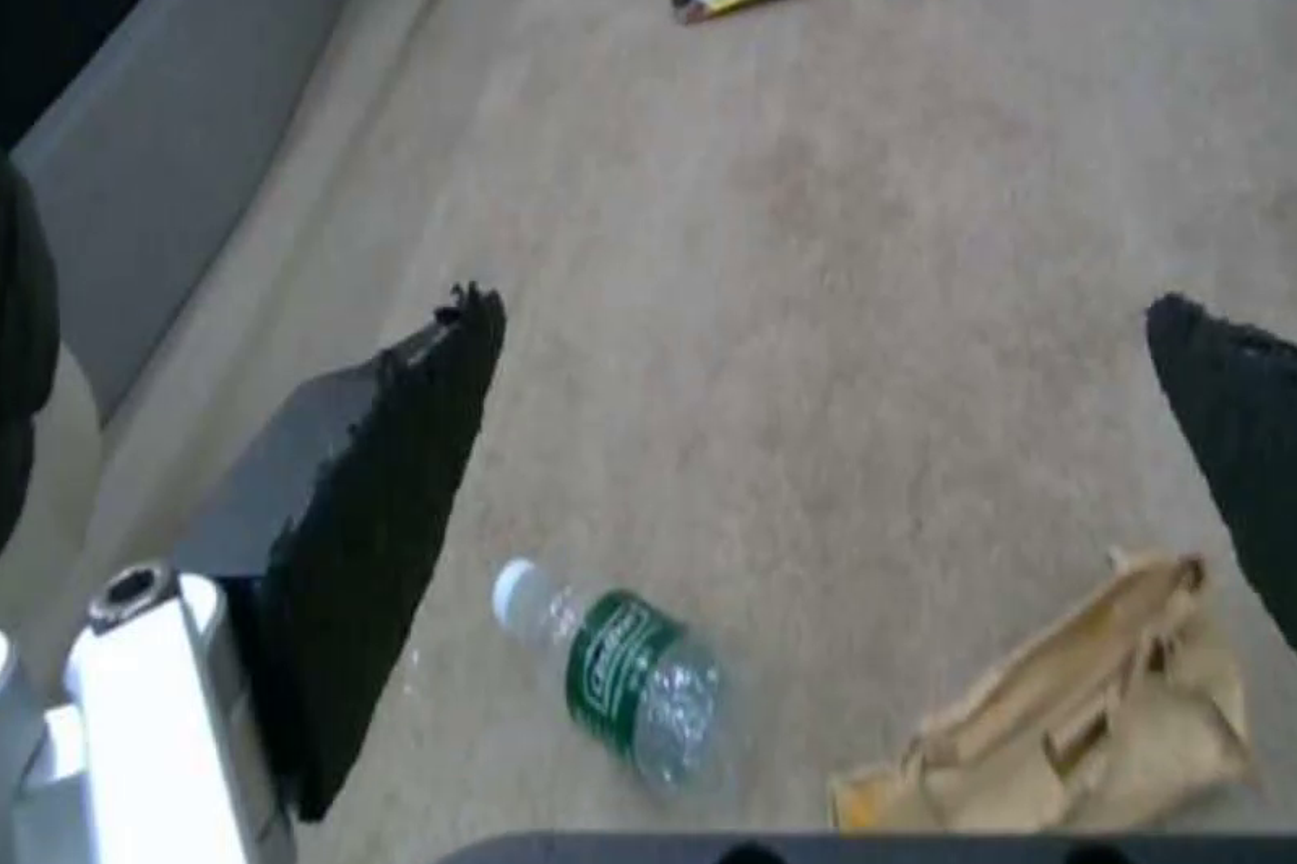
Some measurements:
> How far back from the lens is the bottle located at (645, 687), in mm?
375 millimetres
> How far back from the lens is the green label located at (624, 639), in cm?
39.3 centimetres
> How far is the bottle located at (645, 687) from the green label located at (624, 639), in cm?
2.5 centimetres
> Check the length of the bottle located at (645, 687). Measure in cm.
16.7 centimetres
